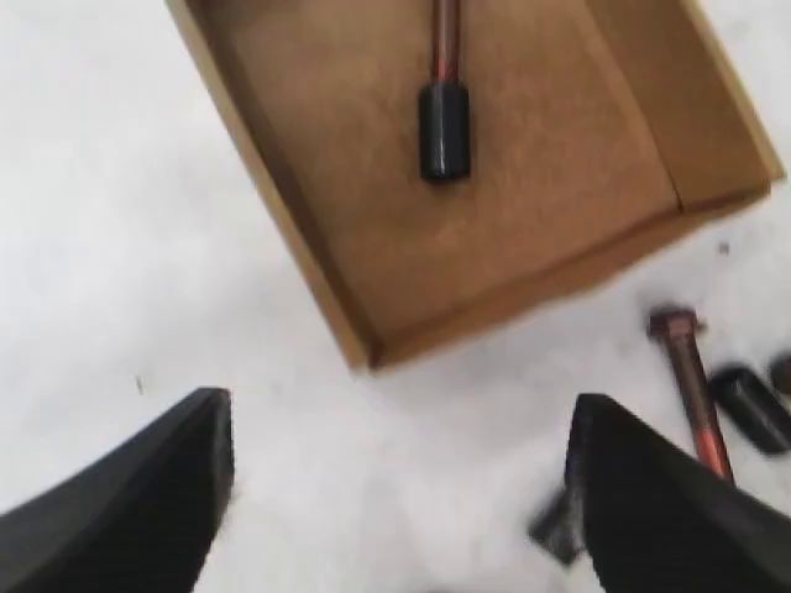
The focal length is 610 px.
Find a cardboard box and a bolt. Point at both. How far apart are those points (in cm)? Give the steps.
Cardboard box: pixel (619, 136), depth: about 23.2 cm
Bolt: pixel (674, 326), depth: about 21.5 cm
Difference across the image: about 7.2 cm
Depth difference = 23.2 - 21.5 = 1.7 cm
Total distance = sqrt(difference across the image^2 + depth difference^2) = sqrt(7.2^2 + 1.7^2) = 7.4 cm
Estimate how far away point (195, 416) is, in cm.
10.0
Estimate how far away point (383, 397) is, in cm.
21.2
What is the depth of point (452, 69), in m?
0.220
